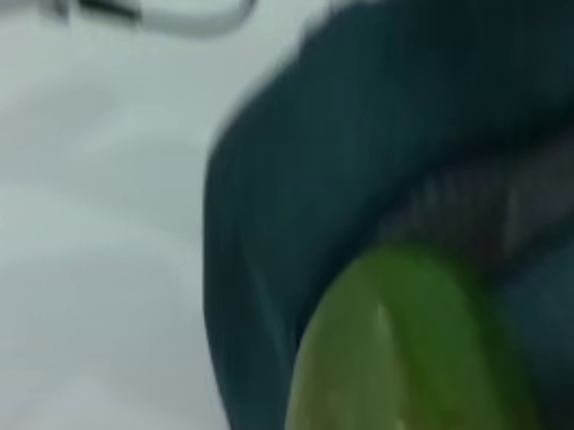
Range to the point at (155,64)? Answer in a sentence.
The depth of the point at (155,64) is 71.4 cm.
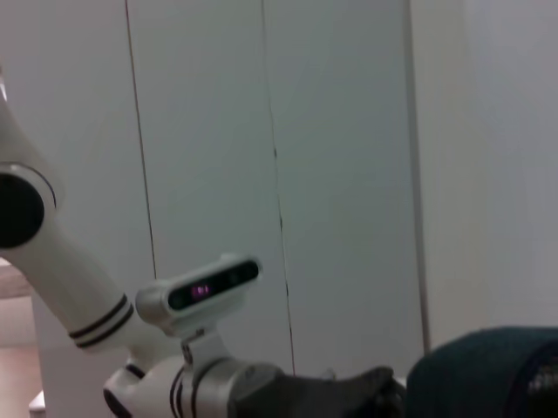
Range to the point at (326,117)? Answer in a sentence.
The depth of the point at (326,117) is 120.9 cm.
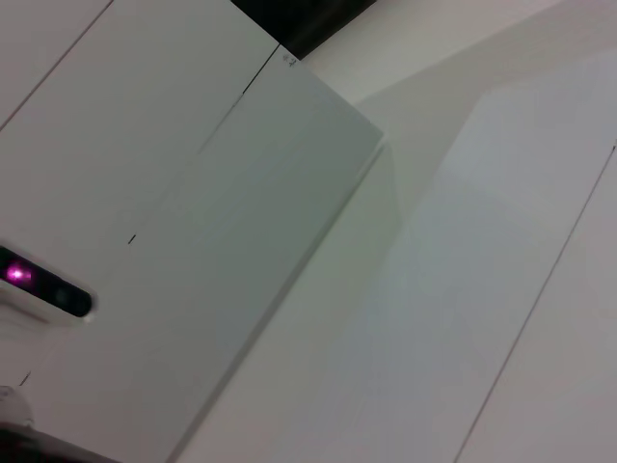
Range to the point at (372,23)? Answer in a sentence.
The depth of the point at (372,23) is 192.0 cm.
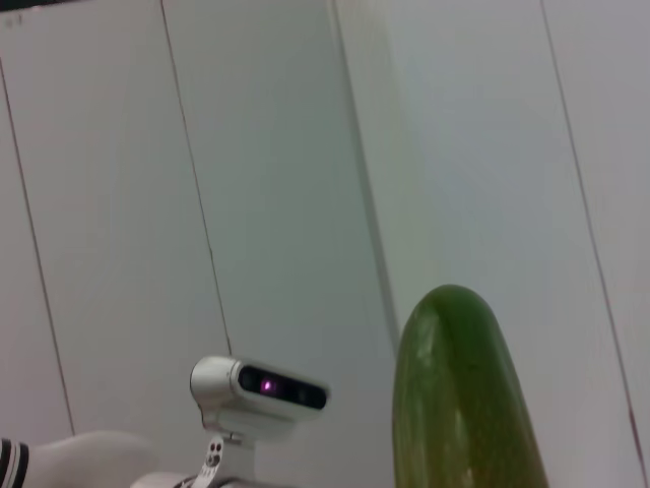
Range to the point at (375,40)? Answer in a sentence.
The depth of the point at (375,40) is 95.2 cm.
